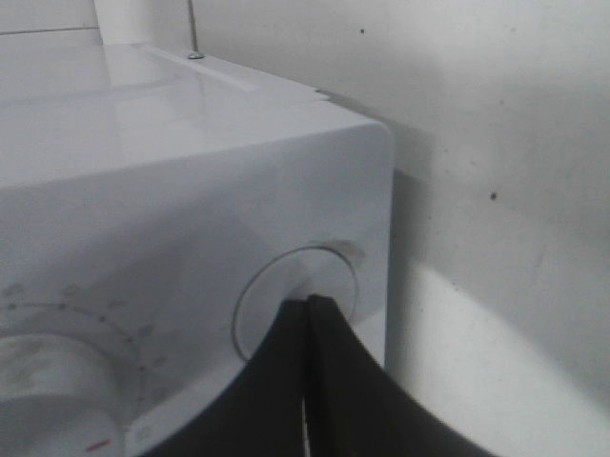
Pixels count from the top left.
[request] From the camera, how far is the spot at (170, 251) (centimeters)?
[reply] Its depth is about 10.2 cm.
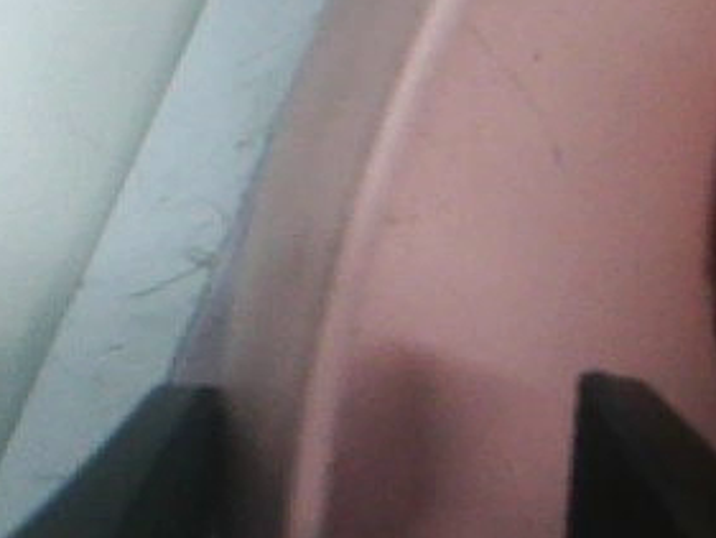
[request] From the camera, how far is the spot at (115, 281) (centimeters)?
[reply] Its depth is about 17.0 cm.
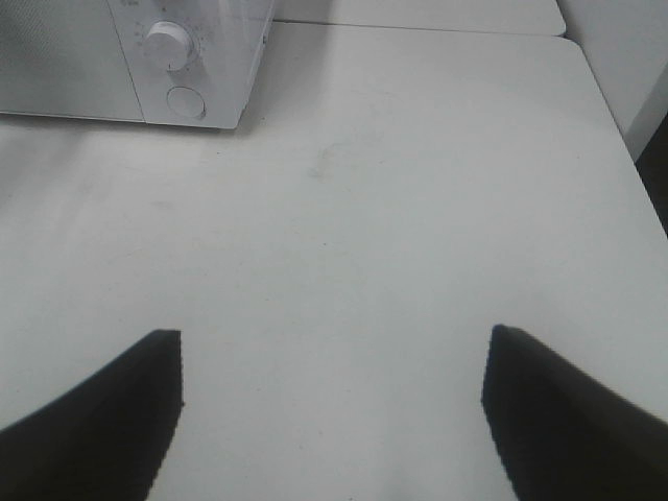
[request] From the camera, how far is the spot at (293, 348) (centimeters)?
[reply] Its depth is about 38.8 cm.
